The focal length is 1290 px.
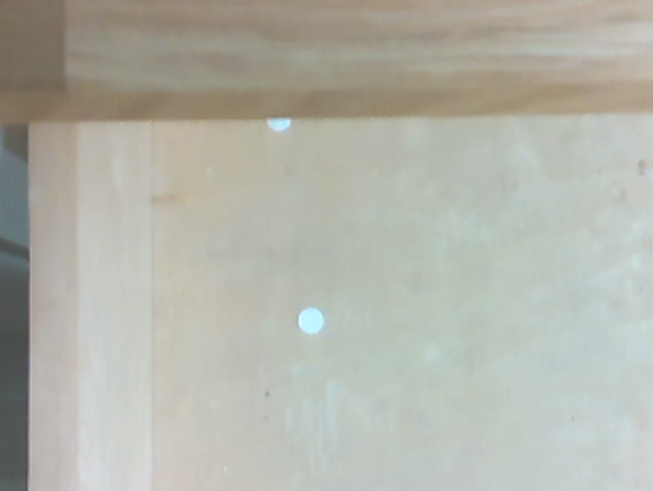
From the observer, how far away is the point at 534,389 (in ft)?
1.302

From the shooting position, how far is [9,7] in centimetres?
22.5

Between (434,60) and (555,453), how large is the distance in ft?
0.673

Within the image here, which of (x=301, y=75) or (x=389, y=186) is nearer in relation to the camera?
(x=301, y=75)

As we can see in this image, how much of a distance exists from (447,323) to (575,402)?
0.153 feet

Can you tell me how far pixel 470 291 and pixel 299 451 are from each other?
0.073 metres

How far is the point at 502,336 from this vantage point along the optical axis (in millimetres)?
396

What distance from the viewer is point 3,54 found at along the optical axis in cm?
22.5

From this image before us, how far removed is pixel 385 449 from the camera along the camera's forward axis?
1.301 feet

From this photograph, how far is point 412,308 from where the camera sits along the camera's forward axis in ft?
1.308

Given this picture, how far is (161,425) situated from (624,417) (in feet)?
0.469

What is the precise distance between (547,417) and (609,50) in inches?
7.77

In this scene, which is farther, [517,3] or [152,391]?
[152,391]

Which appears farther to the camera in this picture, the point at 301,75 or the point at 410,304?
the point at 410,304

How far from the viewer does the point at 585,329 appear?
39.7 cm

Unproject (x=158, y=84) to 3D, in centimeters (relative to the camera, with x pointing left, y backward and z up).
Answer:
(2.8, -22.3, 2.7)

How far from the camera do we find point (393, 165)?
0.404 metres

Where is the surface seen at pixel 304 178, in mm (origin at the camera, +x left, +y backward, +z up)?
(7, -406, 21)

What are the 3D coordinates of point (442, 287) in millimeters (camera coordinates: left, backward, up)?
(-36, -399, -13)

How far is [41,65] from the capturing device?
224 millimetres

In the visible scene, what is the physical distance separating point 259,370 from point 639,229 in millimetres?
126
